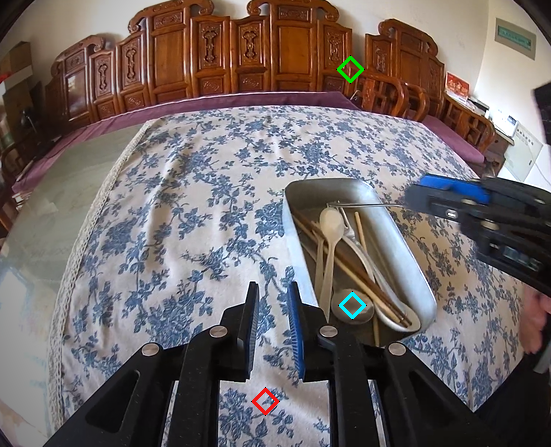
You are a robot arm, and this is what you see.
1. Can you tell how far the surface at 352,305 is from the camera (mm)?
Roughly 207 mm from the viewpoint.
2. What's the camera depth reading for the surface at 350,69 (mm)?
1031 mm, roughly.
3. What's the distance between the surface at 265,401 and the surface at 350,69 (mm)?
roughly 1451 mm
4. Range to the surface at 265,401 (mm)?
Its depth is about 155 mm.
